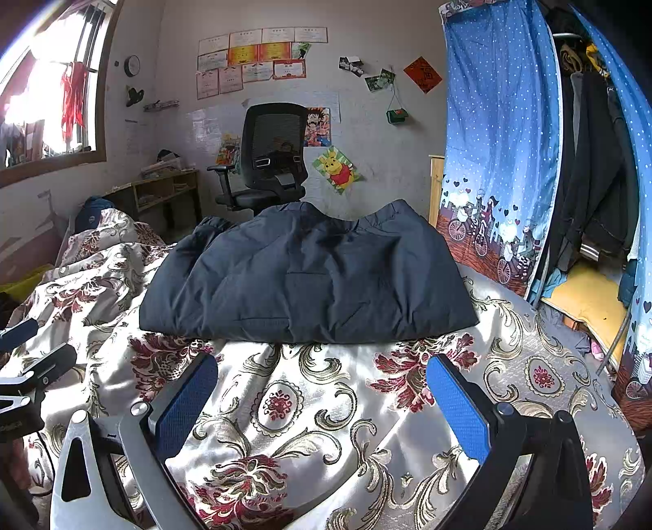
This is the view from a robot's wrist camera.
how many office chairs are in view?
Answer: Just one
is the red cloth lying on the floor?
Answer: No, the red cloth is hanging at the window.
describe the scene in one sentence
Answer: A bedroom seen over a gripper's black and blue jaws, with dark folded fabric on a shiny floral bedspread, a desk chair by the wall and clothes hanging behind a blue curtain.
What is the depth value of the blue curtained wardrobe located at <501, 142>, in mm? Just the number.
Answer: 667
